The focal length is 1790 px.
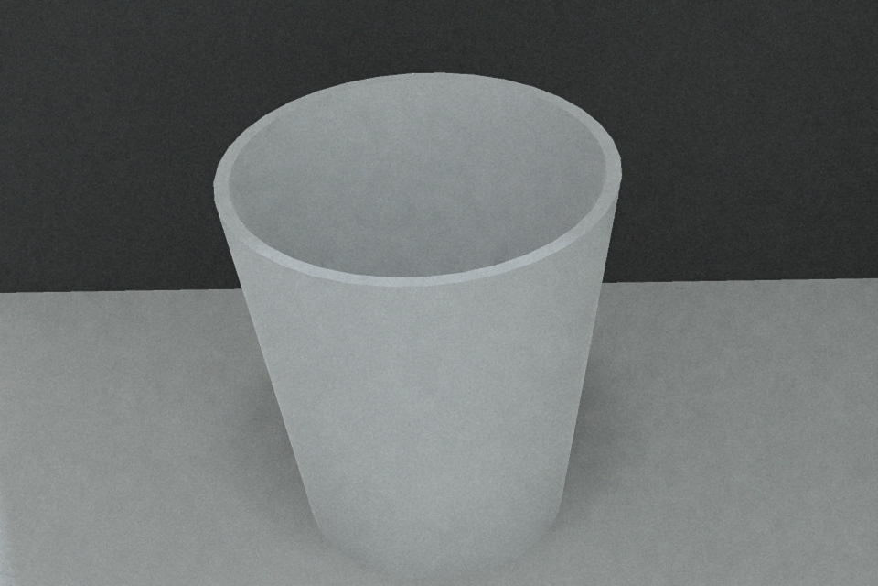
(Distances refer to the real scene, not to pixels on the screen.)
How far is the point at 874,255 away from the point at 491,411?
0.159 metres

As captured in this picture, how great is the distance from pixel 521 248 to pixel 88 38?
125 mm

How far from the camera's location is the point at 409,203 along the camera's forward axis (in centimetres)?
41.2

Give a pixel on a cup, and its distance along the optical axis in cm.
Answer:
[434,363], 34.7 cm

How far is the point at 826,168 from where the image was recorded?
0.460m

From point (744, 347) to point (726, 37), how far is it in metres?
0.079

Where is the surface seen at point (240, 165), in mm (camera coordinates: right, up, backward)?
(-42, 27, -376)

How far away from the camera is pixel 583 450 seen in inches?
16.78

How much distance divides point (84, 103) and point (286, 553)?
5.21 inches

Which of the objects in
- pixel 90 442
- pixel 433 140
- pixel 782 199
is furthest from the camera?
pixel 782 199

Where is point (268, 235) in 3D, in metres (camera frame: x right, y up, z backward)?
(-0.037, 0.012, -0.389)

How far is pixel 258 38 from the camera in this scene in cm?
44.4

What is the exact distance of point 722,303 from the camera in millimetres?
473

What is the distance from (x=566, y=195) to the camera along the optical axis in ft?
1.282

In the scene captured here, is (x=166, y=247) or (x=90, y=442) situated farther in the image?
(x=166, y=247)

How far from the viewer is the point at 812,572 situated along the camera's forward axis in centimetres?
38.9

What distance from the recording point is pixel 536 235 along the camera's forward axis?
404 millimetres

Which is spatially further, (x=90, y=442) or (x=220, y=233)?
(x=220, y=233)
